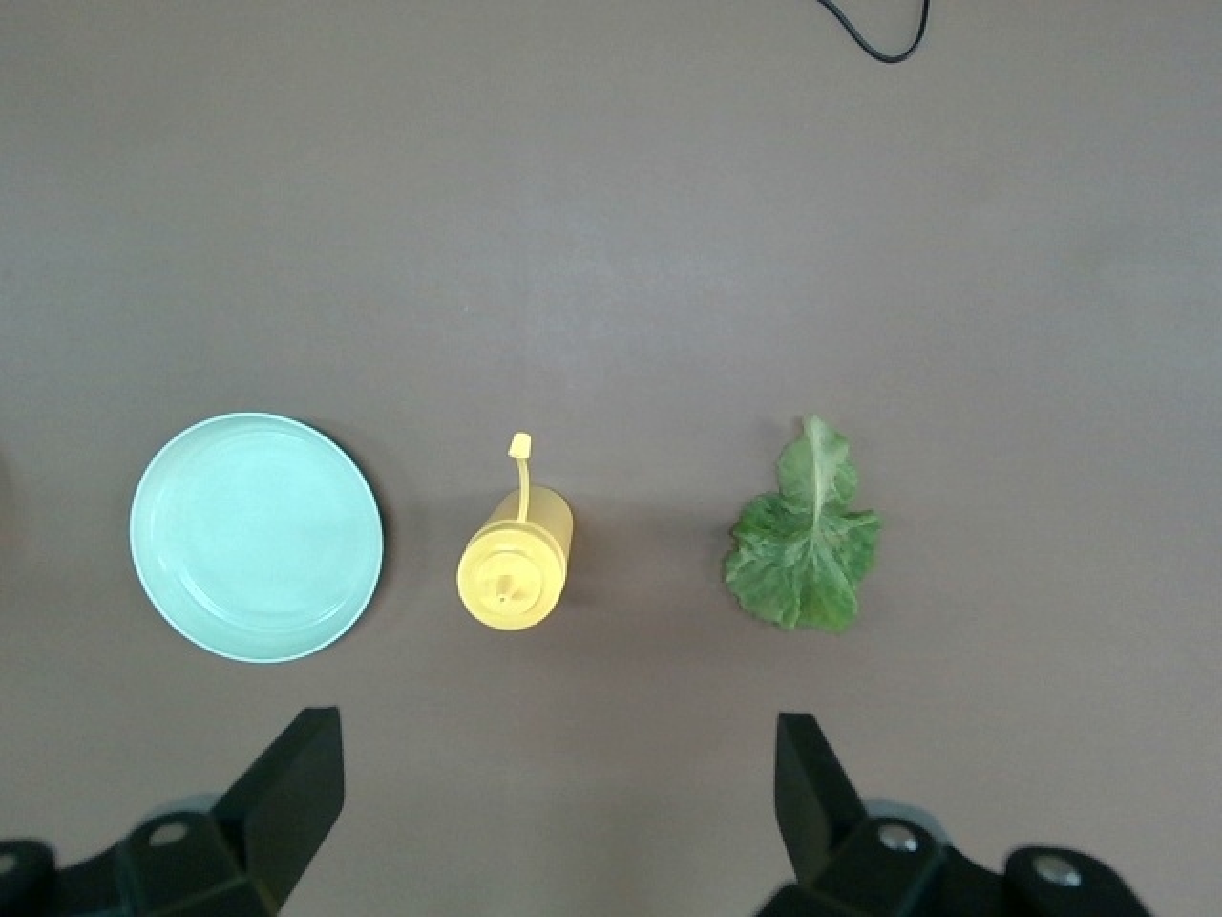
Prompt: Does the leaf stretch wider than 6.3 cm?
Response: Yep.

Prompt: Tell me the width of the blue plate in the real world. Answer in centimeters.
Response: My estimate is 19.5 cm.

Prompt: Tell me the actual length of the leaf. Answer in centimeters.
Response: Looks like 16.1 cm.

